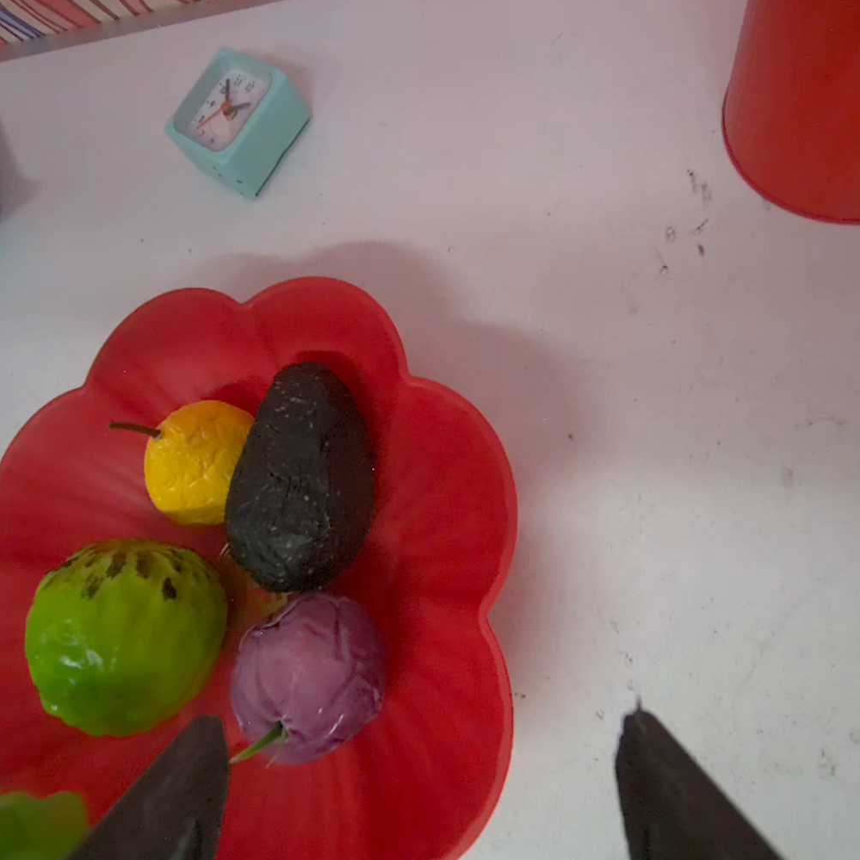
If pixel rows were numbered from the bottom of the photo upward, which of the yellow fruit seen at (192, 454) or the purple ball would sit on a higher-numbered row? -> The yellow fruit.
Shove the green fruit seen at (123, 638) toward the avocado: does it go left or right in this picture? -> Right.
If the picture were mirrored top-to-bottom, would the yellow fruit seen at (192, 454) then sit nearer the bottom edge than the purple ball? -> Yes.
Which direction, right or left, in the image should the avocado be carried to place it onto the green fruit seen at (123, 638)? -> Left.
